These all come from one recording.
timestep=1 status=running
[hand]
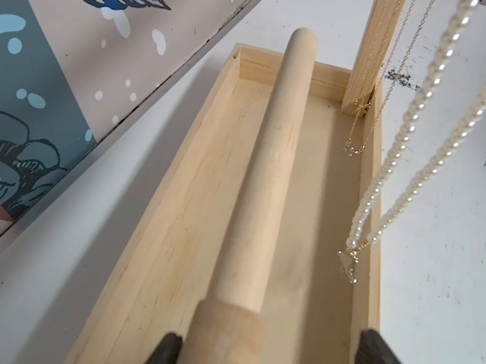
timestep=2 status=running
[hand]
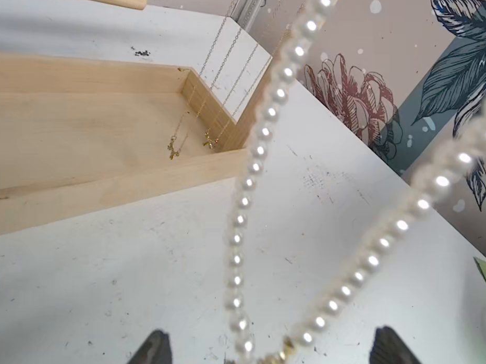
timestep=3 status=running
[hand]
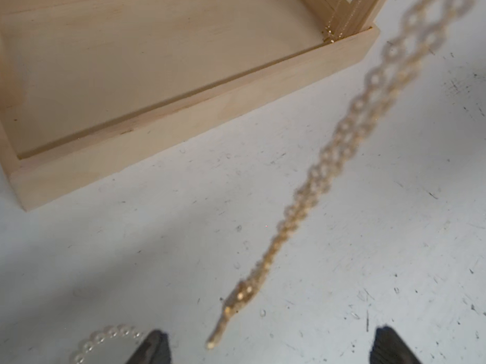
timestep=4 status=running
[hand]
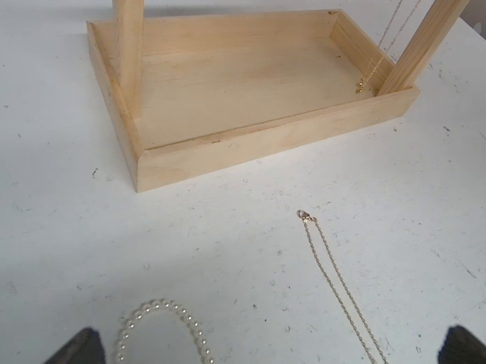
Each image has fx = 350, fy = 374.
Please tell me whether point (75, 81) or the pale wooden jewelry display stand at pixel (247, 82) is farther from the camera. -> I think the pale wooden jewelry display stand at pixel (247, 82).
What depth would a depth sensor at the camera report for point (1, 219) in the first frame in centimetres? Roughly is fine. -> 28 cm or so.
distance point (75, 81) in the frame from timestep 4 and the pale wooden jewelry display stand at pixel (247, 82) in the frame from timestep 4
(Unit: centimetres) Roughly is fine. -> Just about 16 cm.
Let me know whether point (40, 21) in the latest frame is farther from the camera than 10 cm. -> Yep.
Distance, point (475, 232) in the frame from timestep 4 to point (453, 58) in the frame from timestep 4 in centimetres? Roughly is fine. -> About 31 cm.
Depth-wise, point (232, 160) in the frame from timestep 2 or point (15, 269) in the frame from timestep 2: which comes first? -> Point (15, 269) in the frame from timestep 2, I think.
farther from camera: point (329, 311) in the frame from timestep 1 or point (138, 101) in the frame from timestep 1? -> Point (138, 101) in the frame from timestep 1 is further.
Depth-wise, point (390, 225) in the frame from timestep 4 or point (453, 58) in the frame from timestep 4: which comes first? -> Pretty sure it's point (390, 225) in the frame from timestep 4.
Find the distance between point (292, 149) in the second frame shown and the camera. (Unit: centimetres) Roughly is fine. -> 52 cm from the camera.
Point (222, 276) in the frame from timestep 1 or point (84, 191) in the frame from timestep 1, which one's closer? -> Point (222, 276) in the frame from timestep 1 is the nearer one.
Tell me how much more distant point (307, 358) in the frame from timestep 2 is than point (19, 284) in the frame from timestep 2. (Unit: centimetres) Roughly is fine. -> Just about 6 cm.
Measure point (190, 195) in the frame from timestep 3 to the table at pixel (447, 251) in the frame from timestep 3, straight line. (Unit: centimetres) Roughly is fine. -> I'd say 19 cm.
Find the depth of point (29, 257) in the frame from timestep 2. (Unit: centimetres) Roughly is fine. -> About 26 cm.
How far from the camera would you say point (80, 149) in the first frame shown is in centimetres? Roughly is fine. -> Approximately 33 cm.
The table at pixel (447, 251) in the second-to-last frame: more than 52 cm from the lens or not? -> Nope.
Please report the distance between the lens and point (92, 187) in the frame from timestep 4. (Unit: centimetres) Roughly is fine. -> 26 cm, roughly.
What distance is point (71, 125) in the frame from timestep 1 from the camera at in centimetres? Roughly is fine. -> Close to 31 cm.
